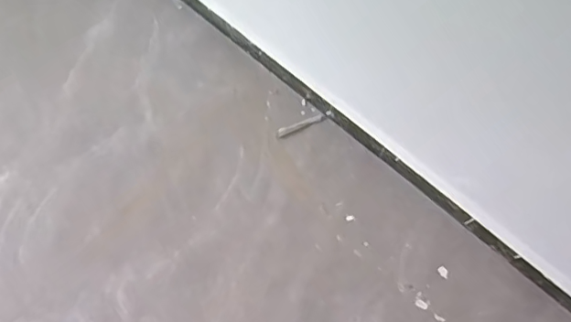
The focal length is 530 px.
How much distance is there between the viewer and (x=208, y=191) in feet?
3.781

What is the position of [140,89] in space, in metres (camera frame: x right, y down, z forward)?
(-0.340, -0.169, 1.255)

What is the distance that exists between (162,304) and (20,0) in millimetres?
863

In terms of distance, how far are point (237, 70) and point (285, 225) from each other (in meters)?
0.379

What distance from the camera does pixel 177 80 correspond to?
1258 millimetres

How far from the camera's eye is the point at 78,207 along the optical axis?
1.136m

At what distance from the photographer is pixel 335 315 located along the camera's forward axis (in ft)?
3.555

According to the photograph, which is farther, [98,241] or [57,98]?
[57,98]

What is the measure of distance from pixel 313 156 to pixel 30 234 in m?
0.626

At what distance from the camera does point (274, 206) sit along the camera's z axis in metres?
1.154

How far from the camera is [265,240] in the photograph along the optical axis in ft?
3.696

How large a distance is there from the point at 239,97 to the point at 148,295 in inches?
18.64

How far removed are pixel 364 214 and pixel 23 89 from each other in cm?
86.1

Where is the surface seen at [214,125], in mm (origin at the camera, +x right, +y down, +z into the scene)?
(-160, -80, 1208)

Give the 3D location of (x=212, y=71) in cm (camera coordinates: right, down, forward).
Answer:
(-17.1, -21.0, 125.9)

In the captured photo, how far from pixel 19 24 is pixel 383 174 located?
97.9 cm

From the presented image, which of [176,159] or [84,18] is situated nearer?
[176,159]

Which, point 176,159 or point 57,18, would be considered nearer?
point 176,159

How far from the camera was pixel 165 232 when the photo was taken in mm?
1127

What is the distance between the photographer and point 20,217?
1.140 meters

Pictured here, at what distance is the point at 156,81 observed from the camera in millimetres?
1259
